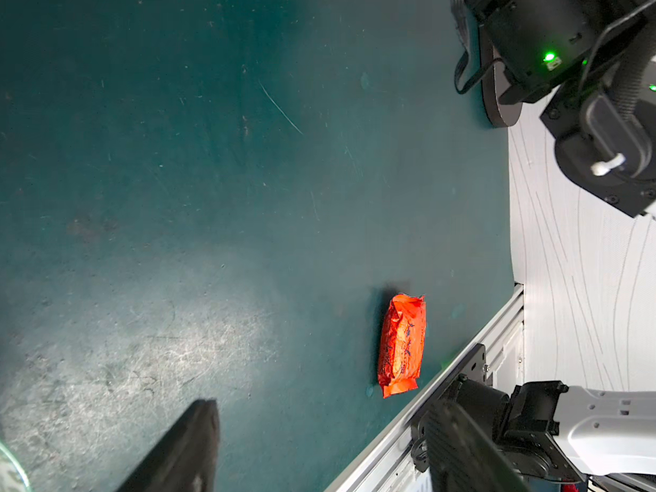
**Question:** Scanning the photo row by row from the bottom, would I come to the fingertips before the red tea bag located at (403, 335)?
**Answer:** yes

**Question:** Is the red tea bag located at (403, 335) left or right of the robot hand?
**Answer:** right

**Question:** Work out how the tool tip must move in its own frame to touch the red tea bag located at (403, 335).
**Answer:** right: 7.6 cm, down: 16.2 cm, forward: 20.1 cm

